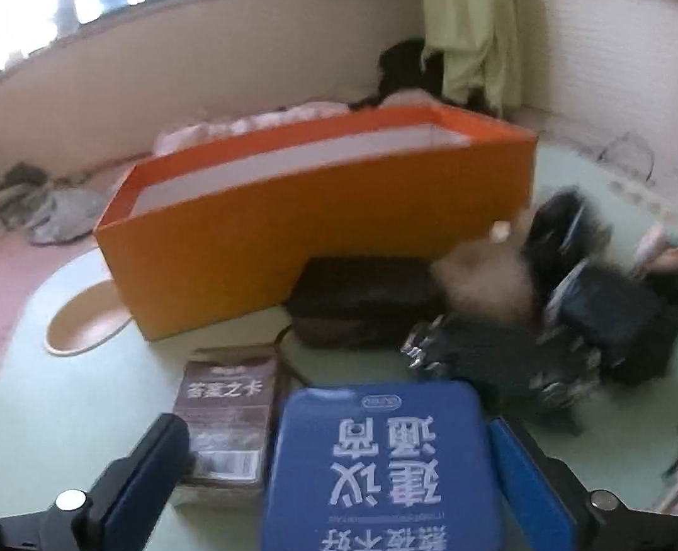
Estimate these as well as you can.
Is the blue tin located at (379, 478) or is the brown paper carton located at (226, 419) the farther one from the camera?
The brown paper carton.
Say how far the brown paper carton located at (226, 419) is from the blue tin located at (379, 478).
Approximately 5.9 centimeters.
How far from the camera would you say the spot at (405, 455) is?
Approximately 9.6 centimeters.
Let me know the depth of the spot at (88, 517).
Approximately 5.7 centimeters.
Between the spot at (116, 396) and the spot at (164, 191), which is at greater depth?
The spot at (164, 191).
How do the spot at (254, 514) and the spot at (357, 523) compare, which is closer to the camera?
The spot at (357, 523).
